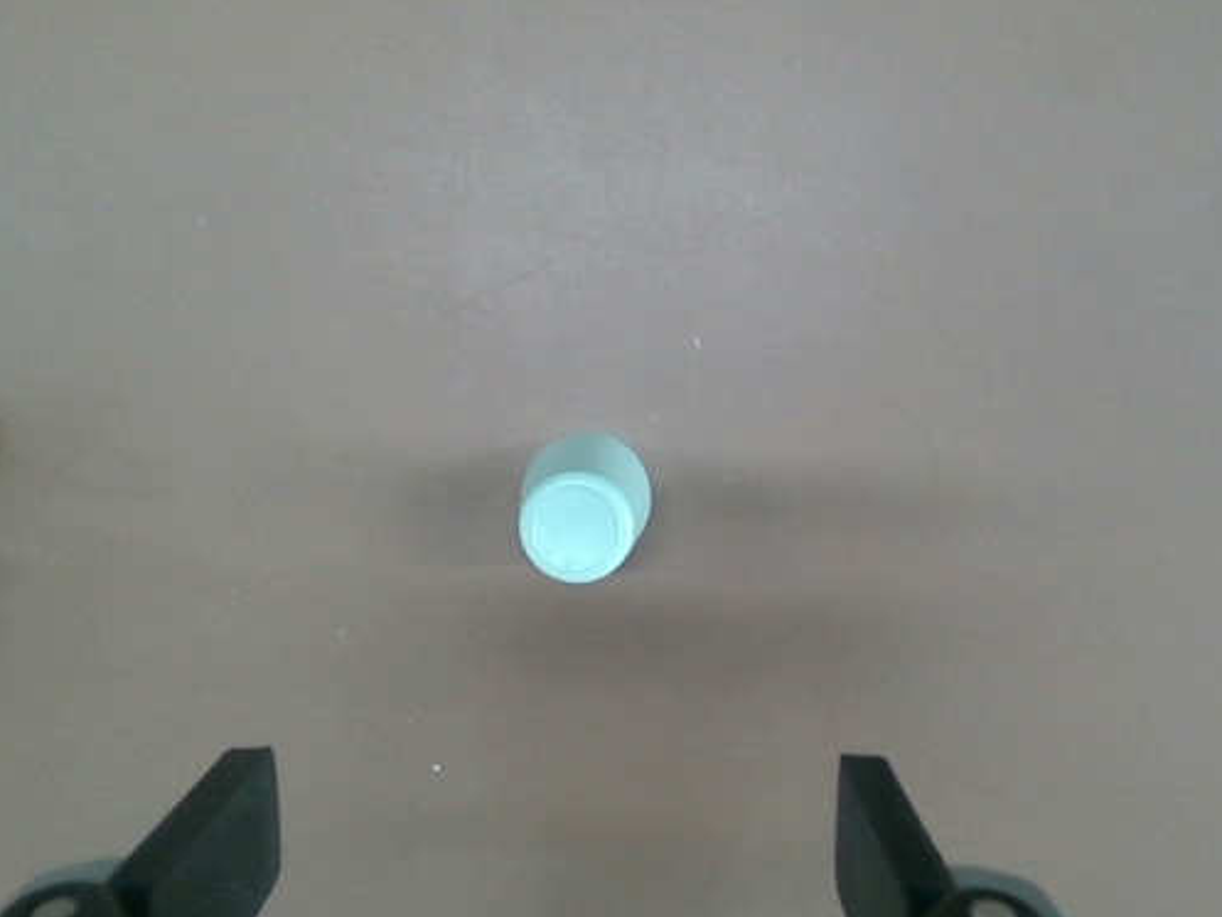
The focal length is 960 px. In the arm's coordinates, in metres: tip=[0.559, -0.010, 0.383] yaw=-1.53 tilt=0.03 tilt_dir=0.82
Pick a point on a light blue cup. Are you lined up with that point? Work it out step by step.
Light blue cup: at (588, 488)
Going straight down, the gripper lands at: (616, 495)
Gap right in the image ≈ -0.014 m
Gap up in the image ≈ 0.005 m
Image right, in the arm's axes = (cos(yaw), sin(yaw)) = (cos(-1.53), sin(-1.53)) = (0.041, -0.999)
Image up, in the arm's axes = (-sin(yaw), cos(yaw)) = (0.999, 0.041)
Move = gap right · image right + gap up · image up = -0.014 · (0.041, -0.999) + 0.005 · (0.999, 0.041) = (0.004, 0.014) m
New position = tip + move = (0.559, -0.010) + (0.004, 0.014) = (0.563, 0.004) m
Distance to move = √(0.004² + 0.014²) = 0.015 m
Lined up (within 0.02 m)? 0.015 < 0.02, so yes
